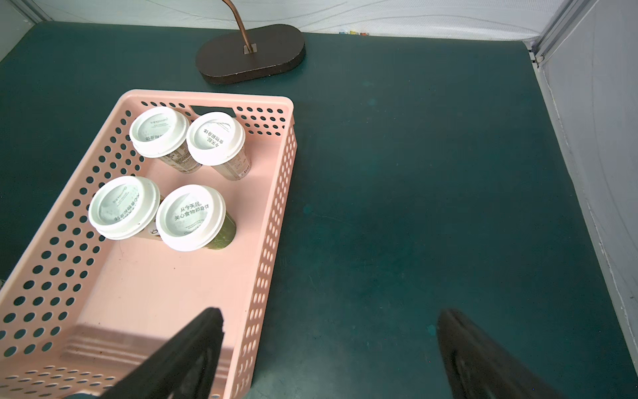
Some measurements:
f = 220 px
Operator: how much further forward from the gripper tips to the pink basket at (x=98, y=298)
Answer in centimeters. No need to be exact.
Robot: 14
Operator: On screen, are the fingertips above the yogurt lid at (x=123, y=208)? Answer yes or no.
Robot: no
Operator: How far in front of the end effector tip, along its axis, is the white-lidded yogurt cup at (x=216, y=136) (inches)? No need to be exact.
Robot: 9
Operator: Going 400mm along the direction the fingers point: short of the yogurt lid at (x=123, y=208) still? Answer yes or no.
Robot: no
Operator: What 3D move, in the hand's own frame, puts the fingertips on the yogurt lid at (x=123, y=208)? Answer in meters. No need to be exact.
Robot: left 0.24 / down 0.04 / forward 0.17
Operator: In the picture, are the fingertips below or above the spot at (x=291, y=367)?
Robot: above
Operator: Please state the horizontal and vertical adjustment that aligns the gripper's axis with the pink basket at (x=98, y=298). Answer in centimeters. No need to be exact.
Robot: left 30 / down 16
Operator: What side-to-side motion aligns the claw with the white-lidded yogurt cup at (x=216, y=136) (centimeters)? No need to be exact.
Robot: left 15
